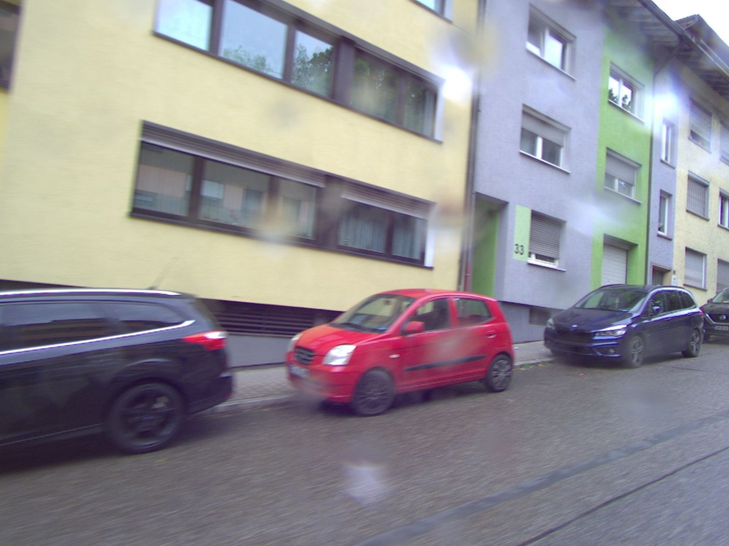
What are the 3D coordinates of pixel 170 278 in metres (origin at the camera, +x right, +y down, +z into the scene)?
(-3.03, 0.08, 7.33)

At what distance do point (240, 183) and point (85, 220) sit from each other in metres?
2.70

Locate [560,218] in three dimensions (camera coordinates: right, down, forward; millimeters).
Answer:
(5627, -1500, 13390)

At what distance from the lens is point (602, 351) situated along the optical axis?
29.8 ft

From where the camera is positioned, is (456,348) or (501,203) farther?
(501,203)

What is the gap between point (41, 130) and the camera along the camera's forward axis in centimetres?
640

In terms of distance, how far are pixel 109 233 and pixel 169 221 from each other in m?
0.84

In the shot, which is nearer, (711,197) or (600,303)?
(600,303)

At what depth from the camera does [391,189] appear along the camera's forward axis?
10038mm

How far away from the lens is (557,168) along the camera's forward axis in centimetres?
1317

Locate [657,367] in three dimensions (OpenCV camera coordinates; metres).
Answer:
(5.44, 1.69, 8.65)

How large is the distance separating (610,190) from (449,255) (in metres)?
7.50

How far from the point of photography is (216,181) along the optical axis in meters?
8.38

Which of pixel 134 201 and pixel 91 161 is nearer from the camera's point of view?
pixel 91 161

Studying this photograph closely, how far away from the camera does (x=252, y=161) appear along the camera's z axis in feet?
27.4

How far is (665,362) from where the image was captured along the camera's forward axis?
30.4 ft

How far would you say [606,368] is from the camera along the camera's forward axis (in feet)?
28.6

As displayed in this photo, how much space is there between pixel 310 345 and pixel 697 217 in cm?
1917

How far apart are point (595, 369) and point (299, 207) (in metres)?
6.44

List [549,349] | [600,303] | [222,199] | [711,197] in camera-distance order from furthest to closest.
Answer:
[711,197] → [549,349] → [600,303] → [222,199]

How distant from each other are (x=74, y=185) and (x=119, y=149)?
80cm

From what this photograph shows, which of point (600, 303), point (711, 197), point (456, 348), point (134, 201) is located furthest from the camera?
point (711, 197)

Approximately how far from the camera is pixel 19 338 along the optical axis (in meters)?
3.95
